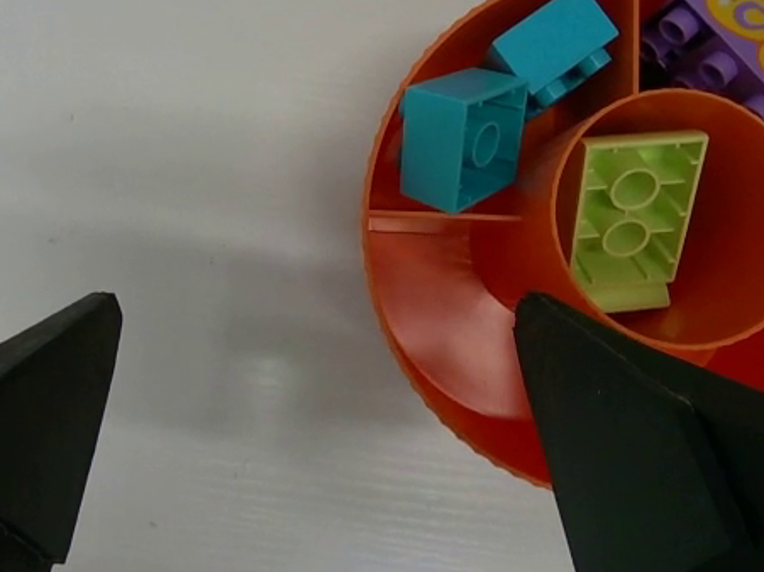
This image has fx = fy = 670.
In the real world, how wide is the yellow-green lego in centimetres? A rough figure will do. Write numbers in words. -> three centimetres
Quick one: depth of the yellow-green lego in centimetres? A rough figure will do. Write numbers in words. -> eighteen centimetres
